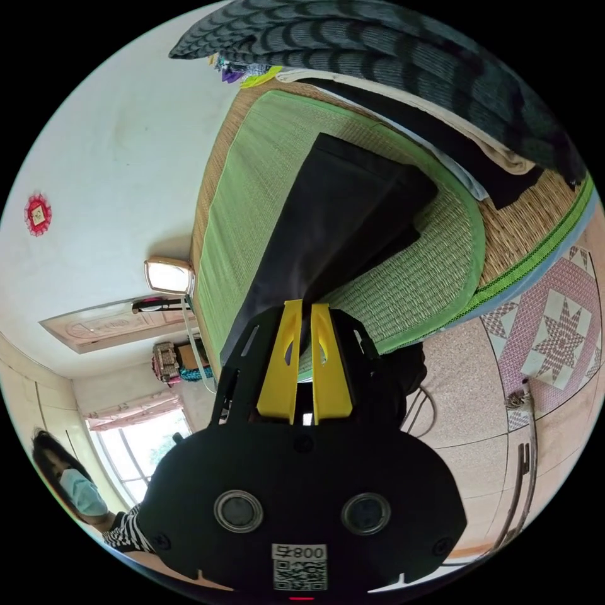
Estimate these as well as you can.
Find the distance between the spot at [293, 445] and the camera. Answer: About 4 centimetres
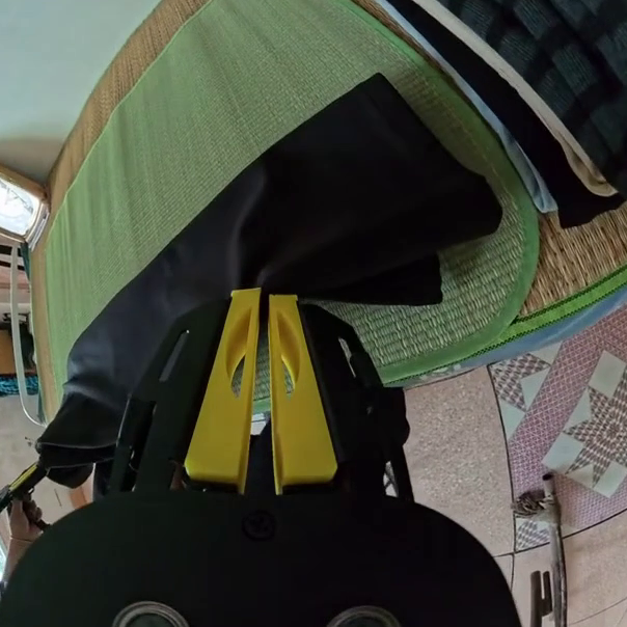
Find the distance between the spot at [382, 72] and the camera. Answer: About 23 centimetres
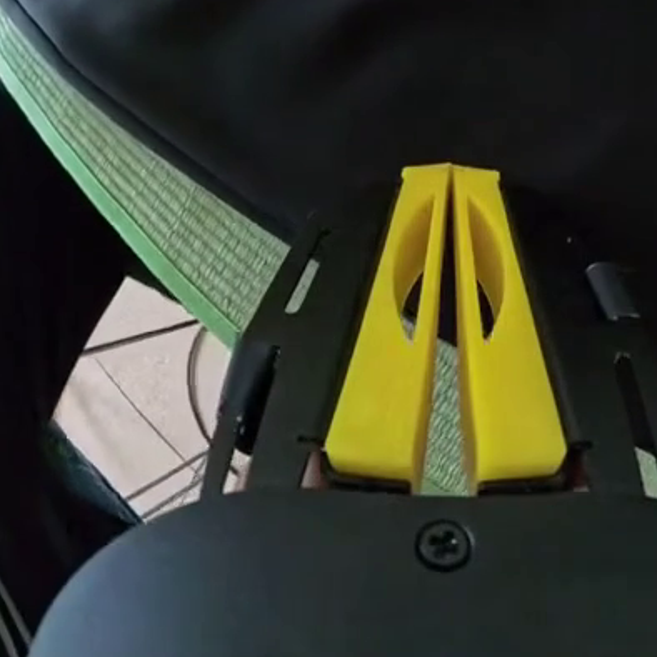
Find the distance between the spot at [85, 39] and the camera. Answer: About 17 centimetres
